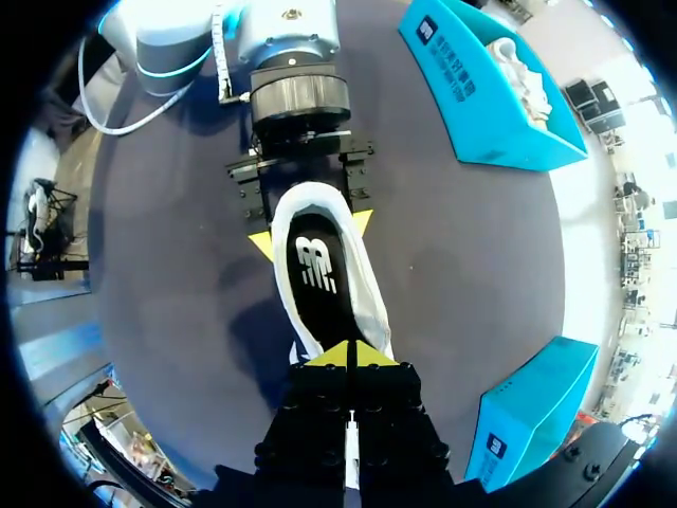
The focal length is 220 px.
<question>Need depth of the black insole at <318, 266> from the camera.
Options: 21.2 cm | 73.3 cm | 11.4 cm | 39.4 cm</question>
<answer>21.2 cm</answer>
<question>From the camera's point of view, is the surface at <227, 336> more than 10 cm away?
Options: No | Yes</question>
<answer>Yes</answer>
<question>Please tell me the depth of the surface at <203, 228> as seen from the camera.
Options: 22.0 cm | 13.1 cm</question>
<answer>22.0 cm</answer>
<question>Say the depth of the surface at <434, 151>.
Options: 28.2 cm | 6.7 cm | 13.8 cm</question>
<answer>28.2 cm</answer>
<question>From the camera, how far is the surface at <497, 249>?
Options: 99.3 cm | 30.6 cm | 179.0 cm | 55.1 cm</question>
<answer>30.6 cm</answer>
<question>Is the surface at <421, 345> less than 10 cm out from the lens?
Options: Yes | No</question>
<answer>No</answer>
